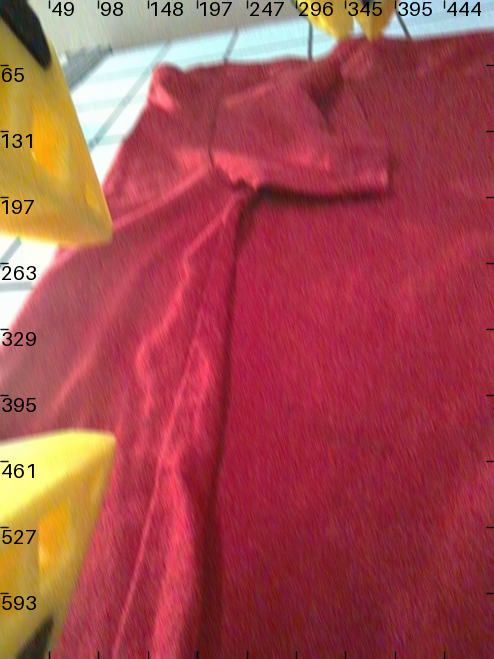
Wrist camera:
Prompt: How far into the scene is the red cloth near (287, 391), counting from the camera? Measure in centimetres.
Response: 16.2 cm

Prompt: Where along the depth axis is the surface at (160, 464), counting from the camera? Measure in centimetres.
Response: 14.9 cm

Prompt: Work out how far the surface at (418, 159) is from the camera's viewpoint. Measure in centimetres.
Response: 25.5 cm

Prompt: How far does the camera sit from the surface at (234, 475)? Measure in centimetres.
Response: 14.3 cm

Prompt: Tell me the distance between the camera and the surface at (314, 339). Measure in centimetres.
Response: 17.6 cm

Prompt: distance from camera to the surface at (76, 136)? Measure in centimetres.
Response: 7.3 cm

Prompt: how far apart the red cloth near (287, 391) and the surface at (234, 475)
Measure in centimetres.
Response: 3.9 cm

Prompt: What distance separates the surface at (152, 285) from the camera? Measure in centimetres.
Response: 21.5 cm

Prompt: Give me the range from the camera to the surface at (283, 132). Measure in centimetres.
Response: 29.5 cm

